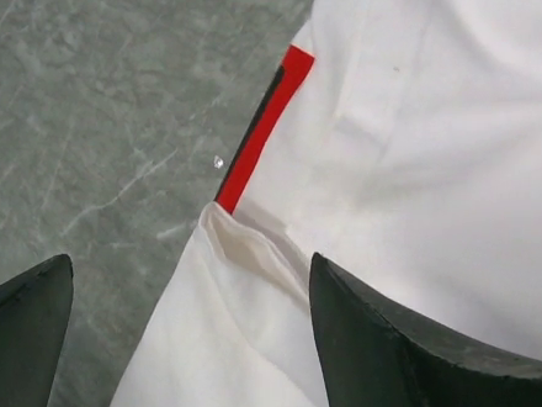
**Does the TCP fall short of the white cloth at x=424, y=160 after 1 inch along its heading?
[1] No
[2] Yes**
[2]

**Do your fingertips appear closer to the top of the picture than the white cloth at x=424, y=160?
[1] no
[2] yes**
[1]

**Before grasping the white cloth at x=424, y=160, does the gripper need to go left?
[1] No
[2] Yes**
[1]

